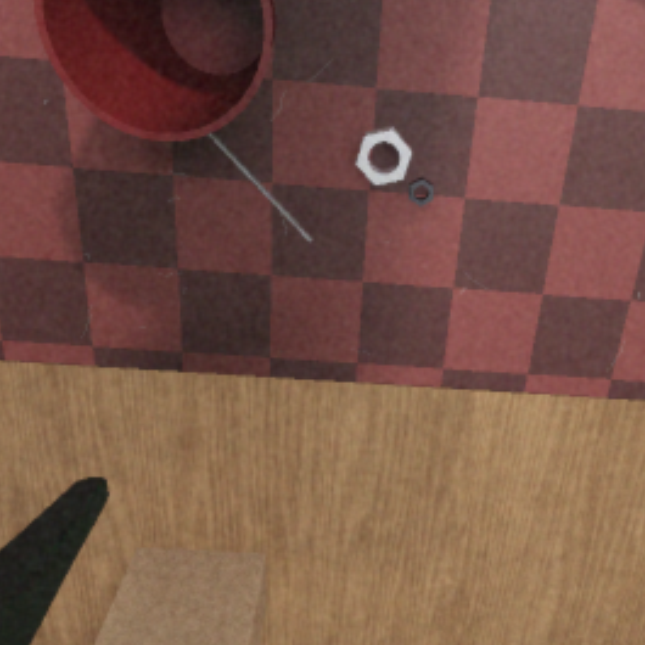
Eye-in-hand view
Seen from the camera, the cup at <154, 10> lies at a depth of 0.339 m.
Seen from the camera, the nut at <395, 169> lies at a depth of 0.374 m.
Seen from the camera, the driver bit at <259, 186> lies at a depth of 0.386 m.
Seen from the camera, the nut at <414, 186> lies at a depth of 0.384 m.
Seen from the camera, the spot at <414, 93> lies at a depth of 0.370 m.
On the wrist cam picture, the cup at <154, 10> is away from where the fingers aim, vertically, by 0.072 m up.
